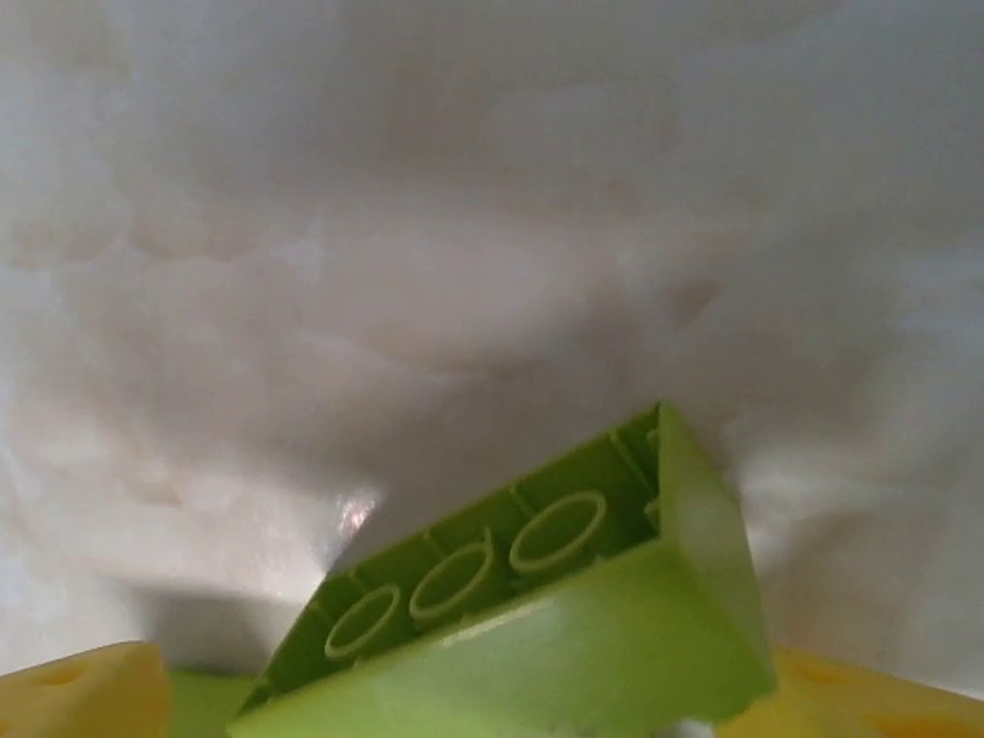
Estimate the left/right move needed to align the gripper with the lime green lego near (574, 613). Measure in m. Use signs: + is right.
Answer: 0.012
